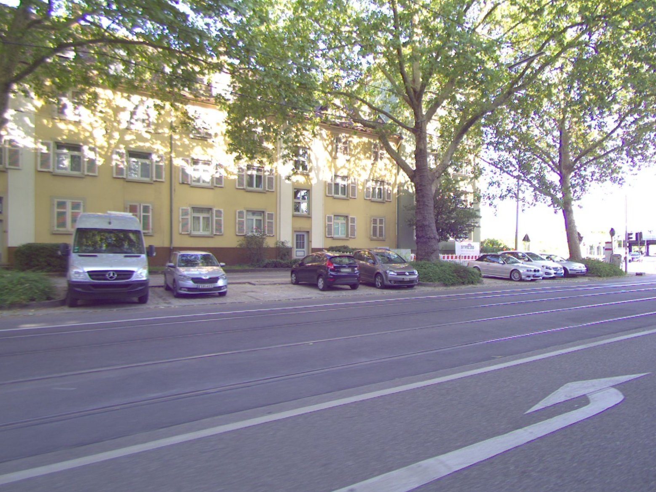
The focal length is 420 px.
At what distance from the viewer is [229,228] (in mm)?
27324

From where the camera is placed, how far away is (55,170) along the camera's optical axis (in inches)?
904

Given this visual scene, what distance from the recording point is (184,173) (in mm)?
25947

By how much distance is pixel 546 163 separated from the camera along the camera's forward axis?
2914cm

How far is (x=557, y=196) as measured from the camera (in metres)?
28.3

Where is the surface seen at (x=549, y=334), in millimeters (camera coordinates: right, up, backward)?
(3867, -1477, -7003)

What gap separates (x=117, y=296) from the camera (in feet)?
37.5

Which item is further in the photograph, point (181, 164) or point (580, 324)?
point (181, 164)

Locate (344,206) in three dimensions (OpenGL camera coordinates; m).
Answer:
(1.27, 2.87, -31.74)

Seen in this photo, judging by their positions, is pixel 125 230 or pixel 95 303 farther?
pixel 125 230

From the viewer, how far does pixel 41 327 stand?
806cm

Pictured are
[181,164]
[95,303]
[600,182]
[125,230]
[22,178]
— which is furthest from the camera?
[600,182]

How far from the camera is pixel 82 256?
1146 centimetres

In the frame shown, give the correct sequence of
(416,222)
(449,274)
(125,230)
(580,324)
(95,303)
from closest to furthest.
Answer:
(580,324) < (95,303) < (125,230) < (449,274) < (416,222)

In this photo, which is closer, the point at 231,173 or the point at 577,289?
the point at 577,289

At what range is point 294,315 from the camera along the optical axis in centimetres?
915

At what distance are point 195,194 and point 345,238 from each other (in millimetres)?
11281

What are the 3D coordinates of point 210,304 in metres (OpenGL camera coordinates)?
(-3.34, -1.62, -12.12)

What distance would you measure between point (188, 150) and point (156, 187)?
293 cm

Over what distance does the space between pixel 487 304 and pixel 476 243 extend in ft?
92.5

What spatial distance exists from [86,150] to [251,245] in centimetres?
1003

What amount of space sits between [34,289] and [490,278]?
63.6 ft

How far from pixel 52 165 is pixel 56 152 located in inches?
29.1
